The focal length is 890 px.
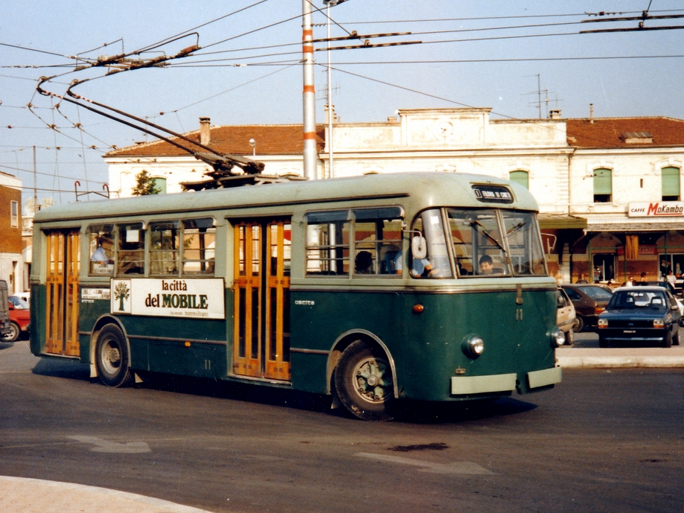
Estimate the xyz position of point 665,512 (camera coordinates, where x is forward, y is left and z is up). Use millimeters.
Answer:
(6586, -2399, -1897)

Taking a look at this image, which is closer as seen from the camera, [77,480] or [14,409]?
[77,480]

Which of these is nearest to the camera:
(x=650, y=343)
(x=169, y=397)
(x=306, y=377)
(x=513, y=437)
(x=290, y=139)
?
(x=513, y=437)

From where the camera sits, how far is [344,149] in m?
45.6

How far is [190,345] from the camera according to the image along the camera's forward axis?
43.5ft

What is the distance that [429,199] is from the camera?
10.4 m

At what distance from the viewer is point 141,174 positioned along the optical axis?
146ft

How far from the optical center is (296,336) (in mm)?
11695

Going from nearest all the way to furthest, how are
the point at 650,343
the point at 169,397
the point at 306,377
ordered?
1. the point at 306,377
2. the point at 169,397
3. the point at 650,343

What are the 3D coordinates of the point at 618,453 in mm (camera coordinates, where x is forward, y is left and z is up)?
(8821, -2742, -1959)

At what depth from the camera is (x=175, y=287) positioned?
1351 centimetres

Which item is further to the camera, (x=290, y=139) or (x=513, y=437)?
(x=290, y=139)

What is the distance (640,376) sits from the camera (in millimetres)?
15641

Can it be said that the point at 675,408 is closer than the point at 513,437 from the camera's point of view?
No

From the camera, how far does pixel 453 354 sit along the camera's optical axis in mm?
10210

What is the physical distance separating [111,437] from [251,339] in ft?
9.41

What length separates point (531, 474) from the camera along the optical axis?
312 inches

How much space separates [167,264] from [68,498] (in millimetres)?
7353

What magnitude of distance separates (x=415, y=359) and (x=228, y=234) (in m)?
3.78

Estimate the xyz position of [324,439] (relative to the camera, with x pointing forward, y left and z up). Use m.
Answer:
(9.76, 0.19, -2.02)

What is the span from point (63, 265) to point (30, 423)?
518 centimetres

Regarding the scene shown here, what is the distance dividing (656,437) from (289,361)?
15.4 feet

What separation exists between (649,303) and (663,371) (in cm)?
596
